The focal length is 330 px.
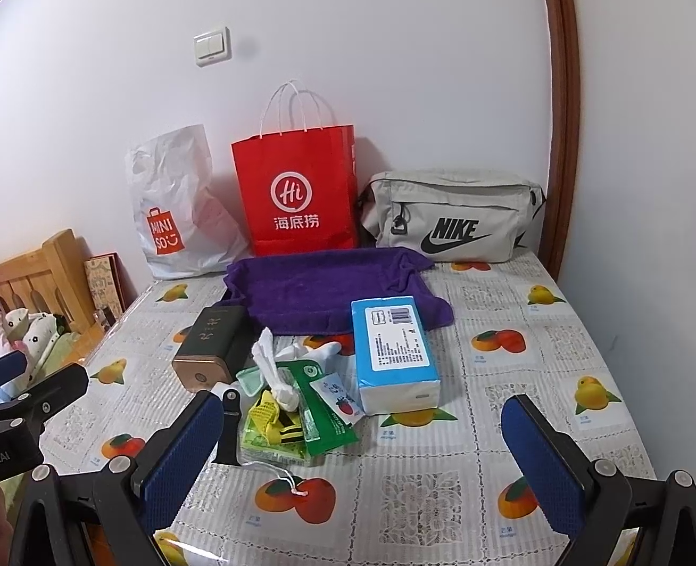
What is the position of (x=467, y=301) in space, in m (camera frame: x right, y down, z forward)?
(0.205, 0.030, 0.534)

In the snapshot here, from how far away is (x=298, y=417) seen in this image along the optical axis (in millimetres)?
313

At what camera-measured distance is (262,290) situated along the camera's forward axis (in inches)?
23.84

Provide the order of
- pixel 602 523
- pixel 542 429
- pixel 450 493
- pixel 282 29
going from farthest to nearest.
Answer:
pixel 282 29 → pixel 450 493 → pixel 542 429 → pixel 602 523

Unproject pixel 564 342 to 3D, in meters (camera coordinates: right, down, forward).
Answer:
(0.329, 0.086, 0.415)

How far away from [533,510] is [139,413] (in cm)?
49.8

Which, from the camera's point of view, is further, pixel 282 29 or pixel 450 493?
pixel 282 29

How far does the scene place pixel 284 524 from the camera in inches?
9.68

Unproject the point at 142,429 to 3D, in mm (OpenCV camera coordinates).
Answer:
(-278, 190, 344)

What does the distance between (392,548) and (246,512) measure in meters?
0.148

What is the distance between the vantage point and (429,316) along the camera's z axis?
1.573 ft

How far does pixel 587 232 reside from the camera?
0.588m

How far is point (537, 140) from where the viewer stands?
634 mm

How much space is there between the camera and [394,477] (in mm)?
286

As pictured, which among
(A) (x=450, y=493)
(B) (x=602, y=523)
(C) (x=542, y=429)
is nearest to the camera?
(B) (x=602, y=523)

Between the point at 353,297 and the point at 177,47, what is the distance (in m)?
0.747

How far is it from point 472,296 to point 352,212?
29.1 cm

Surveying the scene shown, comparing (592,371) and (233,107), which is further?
(233,107)

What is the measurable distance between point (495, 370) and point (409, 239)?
1.058ft

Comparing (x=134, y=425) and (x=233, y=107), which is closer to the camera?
(x=134, y=425)

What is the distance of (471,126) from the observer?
2.113 feet

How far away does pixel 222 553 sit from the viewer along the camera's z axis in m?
0.215

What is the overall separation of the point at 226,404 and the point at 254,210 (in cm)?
43.8
